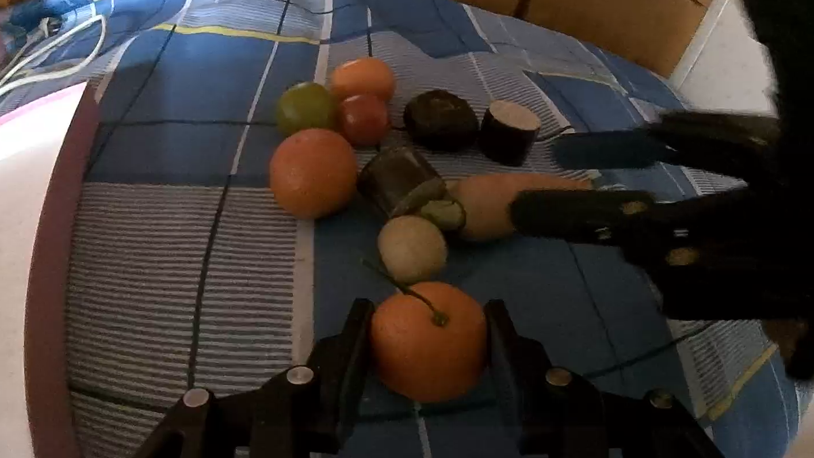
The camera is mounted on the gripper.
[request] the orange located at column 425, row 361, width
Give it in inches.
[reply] About 1.3 in.
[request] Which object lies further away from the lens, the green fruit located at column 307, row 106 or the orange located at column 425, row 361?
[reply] The green fruit.
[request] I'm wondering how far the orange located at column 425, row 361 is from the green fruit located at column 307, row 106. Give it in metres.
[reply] About 0.134 m.
